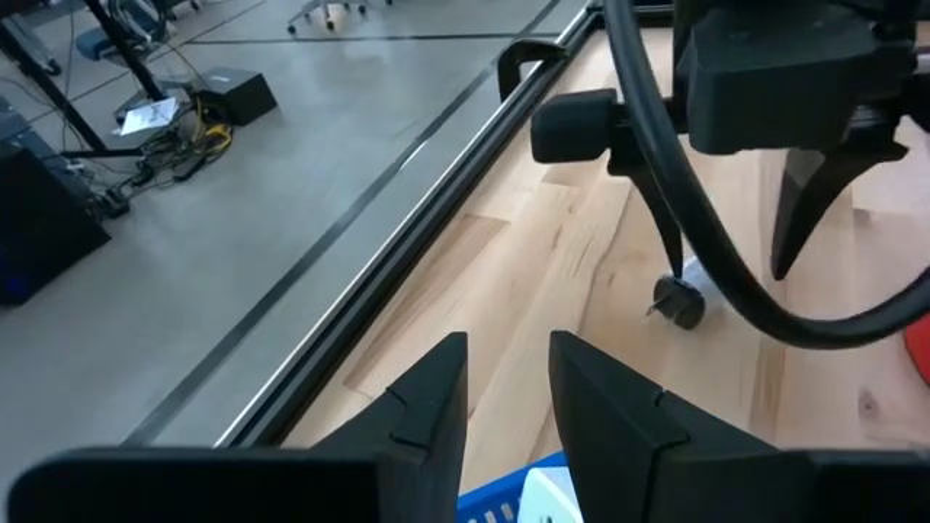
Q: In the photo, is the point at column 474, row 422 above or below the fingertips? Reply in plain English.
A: In the photo, the point at column 474, row 422 is below the fingertips.
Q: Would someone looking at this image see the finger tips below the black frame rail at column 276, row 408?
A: No.
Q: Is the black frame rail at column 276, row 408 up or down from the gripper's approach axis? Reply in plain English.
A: It's down in the gripper's frame.
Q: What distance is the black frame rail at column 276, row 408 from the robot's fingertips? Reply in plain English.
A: Estimated at 20.2 cm.
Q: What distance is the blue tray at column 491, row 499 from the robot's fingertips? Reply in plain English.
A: Estimated at 8.9 cm.
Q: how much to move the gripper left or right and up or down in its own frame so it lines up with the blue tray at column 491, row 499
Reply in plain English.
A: It's 0.2 cm to the left and 8.2 cm down in the gripper's frame.
